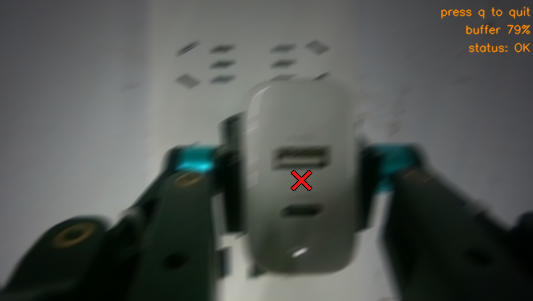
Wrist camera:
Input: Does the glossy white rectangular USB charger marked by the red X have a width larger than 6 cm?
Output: No.
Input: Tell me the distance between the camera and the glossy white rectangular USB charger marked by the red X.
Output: 7.4 cm.
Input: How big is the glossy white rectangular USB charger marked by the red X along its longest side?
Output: 5.3 cm.
